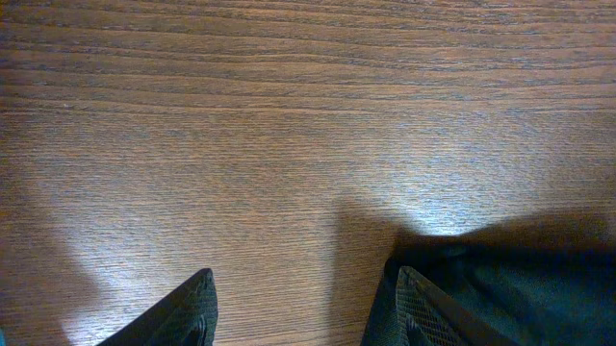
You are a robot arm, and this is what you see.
How long is a straight line from the fingertips to the dark fabric at [540, 296] (millimetres)? Roughly is fine. Answer: 181
